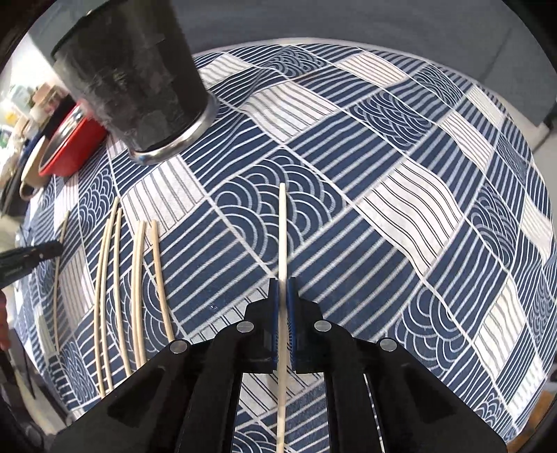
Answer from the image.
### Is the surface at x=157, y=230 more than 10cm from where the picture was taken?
Yep.

